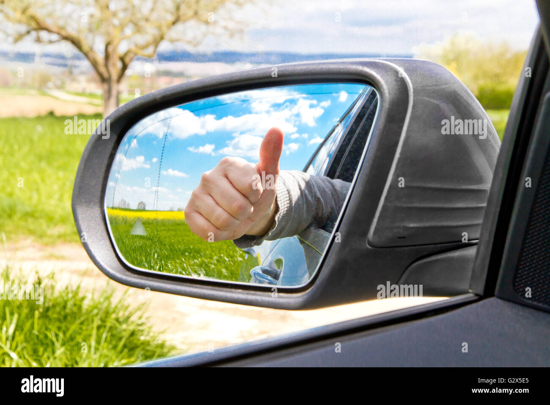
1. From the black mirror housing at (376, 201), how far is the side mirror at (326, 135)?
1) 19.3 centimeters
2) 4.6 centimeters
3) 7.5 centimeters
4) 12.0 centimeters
3
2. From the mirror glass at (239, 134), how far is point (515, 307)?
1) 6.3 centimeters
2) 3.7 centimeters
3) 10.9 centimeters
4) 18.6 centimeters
4
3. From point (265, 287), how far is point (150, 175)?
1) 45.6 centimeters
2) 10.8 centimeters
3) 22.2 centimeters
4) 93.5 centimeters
2
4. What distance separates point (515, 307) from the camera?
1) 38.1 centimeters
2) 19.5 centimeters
1
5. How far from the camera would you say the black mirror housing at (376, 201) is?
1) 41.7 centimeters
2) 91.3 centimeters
1
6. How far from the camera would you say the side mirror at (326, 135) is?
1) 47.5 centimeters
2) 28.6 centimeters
1
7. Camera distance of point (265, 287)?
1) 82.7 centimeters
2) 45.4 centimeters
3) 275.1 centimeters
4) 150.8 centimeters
2
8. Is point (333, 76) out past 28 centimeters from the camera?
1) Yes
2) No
1
